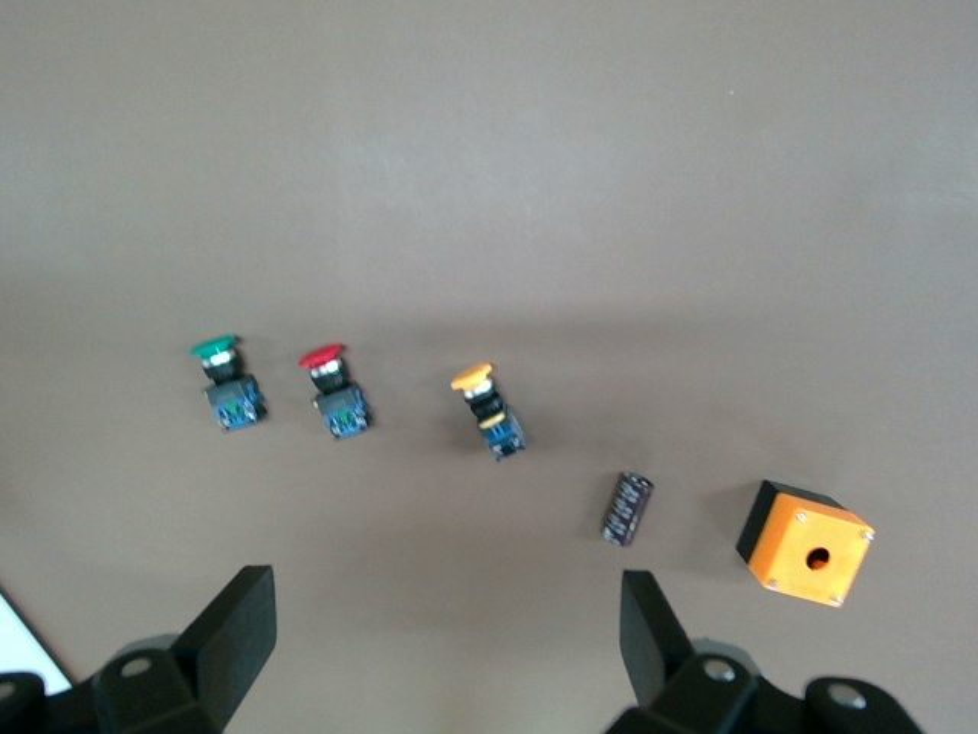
Lining the jaws up with the red-capped button requires a translation of 5 inches to the left and 1 inch up.
Projected onto the approach axis, the distance from the fingertips to the red-capped button comes to 13 inches.
